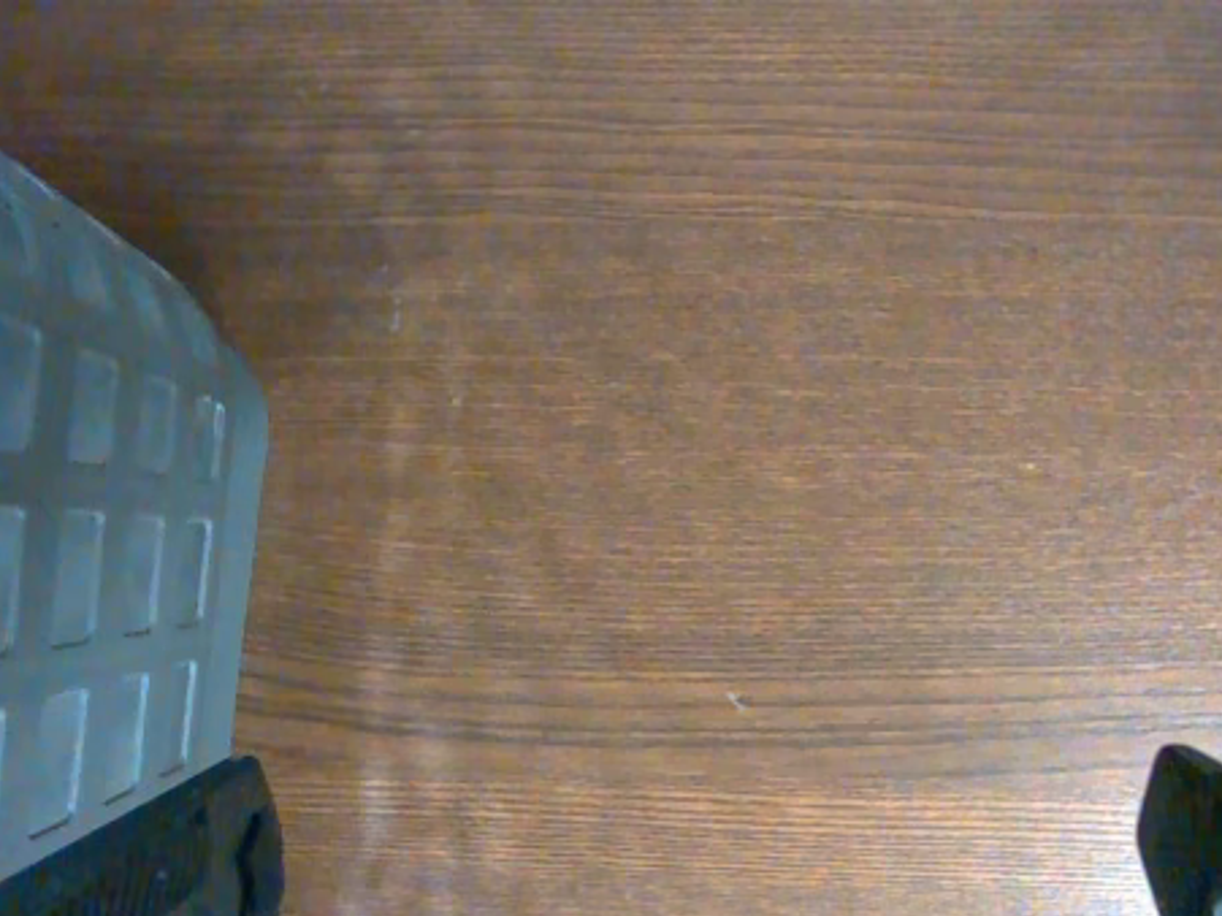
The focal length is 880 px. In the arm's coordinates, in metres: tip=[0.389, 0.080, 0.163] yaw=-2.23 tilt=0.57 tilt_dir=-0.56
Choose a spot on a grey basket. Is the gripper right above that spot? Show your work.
Grey basket: at (58, 410)
Where the gripper would land: (747, 662)
Error right in the picture ≈ -0.131 m
Error up in the picture ≈ 0.057 m
Picture right, in the arm's axes = (cos(yaw), sin(yaw)) = (cos(-2.23), sin(-2.23)) = (-0.612, -0.790)
Picture up, in the arm's axes = (-sin(yaw), cos(yaw)) = (0.790, -0.612)
Move = error right × picture right + error up × picture up = -0.131 × (-0.612, -0.790) + 0.057 × (0.790, -0.612) = (0.125, 0.069) m
Goal = tip + move = (0.389, 0.080) + (0.125, 0.069) = (0.514, 0.149) m
Distance to move = √(0.125² + 0.069²) = 0.143 m
Lined up (within 0.02 m)? 0.143 ≥ 0.02, so no
